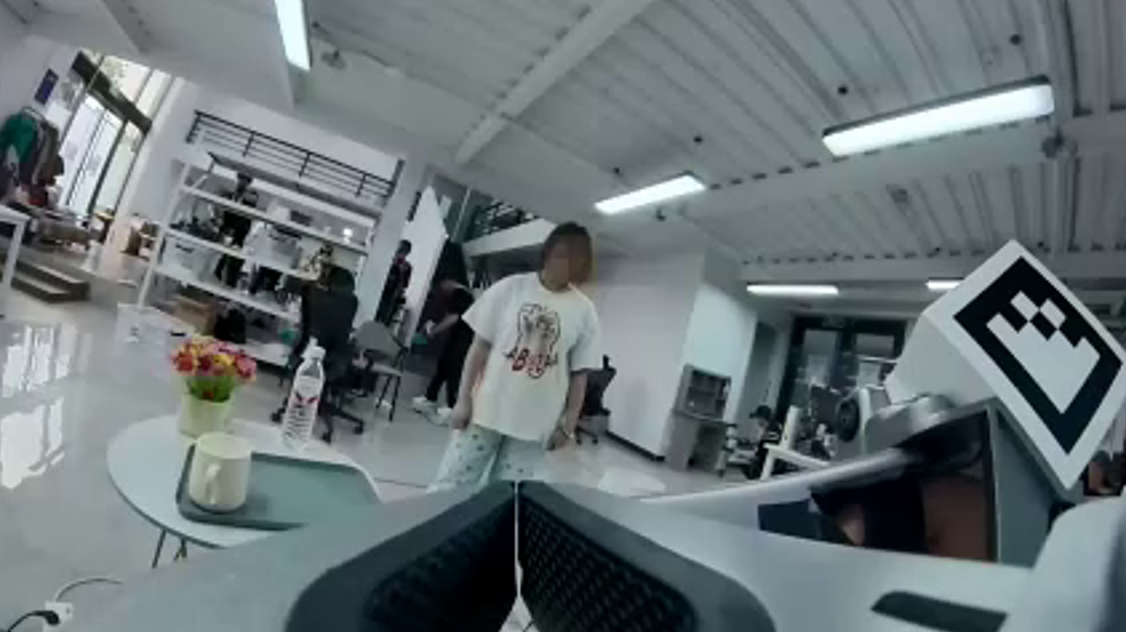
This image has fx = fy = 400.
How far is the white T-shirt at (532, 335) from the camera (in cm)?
154.1
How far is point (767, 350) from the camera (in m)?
5.239
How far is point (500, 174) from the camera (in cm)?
462.3
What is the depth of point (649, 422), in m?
4.785
